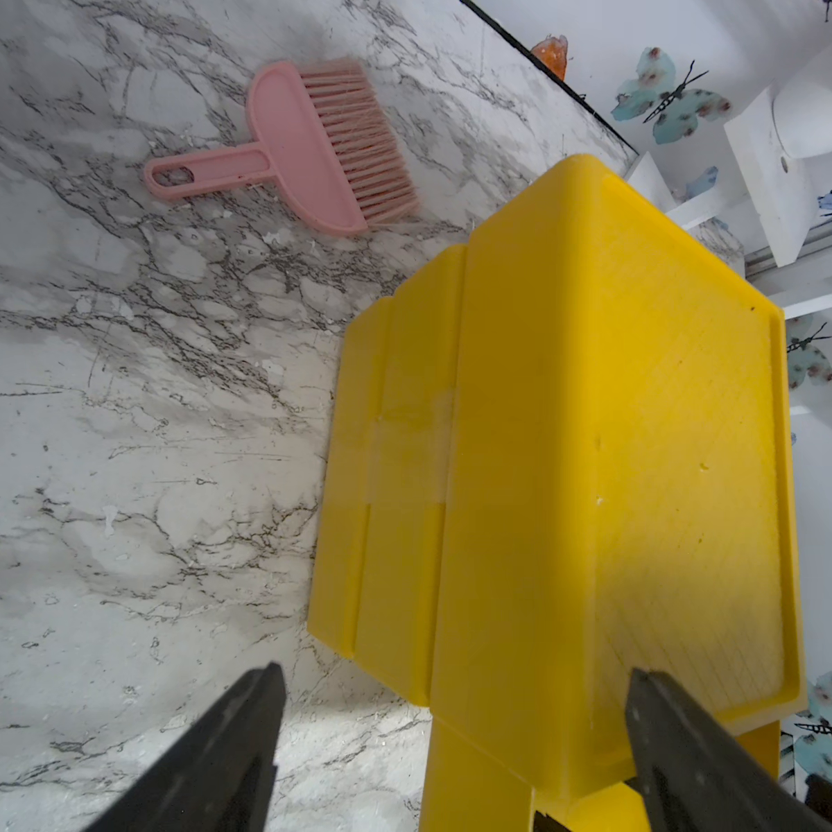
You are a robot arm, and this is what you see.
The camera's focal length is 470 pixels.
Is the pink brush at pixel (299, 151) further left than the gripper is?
Yes.
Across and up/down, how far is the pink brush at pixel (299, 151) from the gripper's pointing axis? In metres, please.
Left: 0.110 m / up: 0.100 m.
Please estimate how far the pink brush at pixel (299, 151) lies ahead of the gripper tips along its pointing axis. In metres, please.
Approx. 0.320 m.
